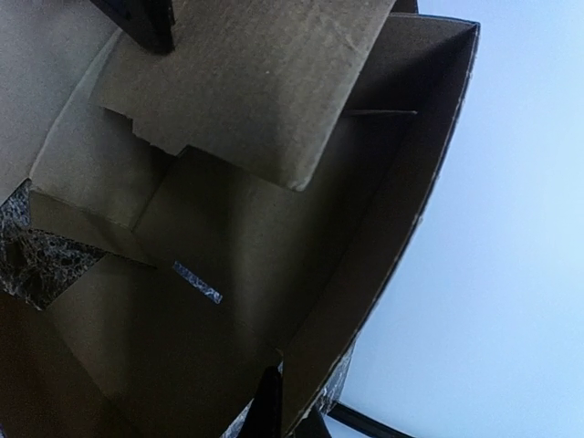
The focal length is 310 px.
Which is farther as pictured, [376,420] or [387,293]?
[376,420]

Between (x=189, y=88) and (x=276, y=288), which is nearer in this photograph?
(x=189, y=88)

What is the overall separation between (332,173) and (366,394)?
2.055ft

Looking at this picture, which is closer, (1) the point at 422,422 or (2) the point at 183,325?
(2) the point at 183,325

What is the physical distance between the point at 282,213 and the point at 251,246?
0.02 m

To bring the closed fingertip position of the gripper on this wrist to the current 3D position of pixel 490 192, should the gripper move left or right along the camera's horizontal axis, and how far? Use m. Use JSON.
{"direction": "right", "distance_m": 0.306}

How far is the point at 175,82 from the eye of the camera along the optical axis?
0.08 m

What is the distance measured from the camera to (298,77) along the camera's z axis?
6.1 centimetres

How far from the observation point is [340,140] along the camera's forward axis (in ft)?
0.41

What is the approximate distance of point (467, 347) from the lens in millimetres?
446

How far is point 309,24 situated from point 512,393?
638 mm

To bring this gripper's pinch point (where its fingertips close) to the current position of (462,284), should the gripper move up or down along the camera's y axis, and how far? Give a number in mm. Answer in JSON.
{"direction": "down", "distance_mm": 52}

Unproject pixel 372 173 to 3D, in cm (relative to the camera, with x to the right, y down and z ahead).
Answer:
(3.5, -1.8, 11.8)

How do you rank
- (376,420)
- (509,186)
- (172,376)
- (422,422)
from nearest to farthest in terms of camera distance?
(172,376) → (509,186) → (422,422) → (376,420)

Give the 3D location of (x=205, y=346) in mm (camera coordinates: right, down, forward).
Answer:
(-30, 49, 111)

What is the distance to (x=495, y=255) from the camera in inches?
15.80

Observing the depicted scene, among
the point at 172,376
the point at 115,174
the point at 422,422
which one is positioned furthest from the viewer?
the point at 422,422

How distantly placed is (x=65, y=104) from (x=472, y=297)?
0.54 metres

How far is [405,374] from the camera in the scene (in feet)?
1.71

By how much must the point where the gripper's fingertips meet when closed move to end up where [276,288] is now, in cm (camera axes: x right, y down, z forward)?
(-0.3, -2.6, 2.2)

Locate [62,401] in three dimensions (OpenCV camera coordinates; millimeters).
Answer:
(-83, 69, 83)

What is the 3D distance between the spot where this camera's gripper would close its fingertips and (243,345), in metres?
0.02

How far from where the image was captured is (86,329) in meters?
0.11

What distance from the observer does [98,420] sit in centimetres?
8.7

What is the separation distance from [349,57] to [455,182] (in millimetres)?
442

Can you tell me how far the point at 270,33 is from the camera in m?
0.07

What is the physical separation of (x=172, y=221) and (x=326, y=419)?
2.221 ft
